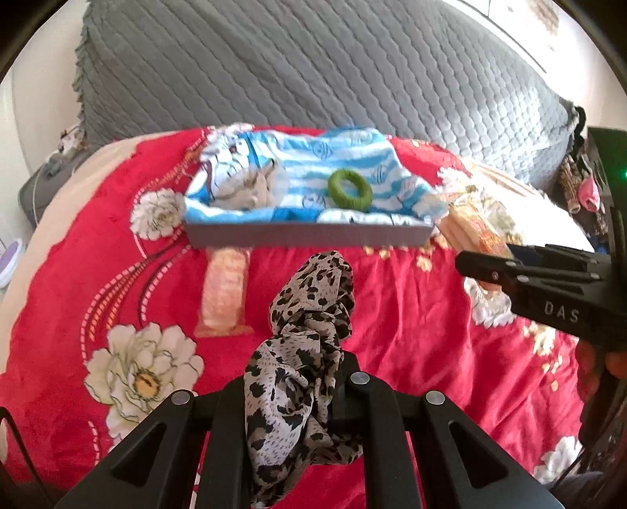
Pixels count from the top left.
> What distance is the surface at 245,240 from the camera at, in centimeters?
25.7 centimeters
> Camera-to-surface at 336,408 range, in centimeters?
6.8 centimeters
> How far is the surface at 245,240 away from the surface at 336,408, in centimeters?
21.8 centimeters
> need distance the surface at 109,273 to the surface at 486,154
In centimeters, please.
107.5 centimeters
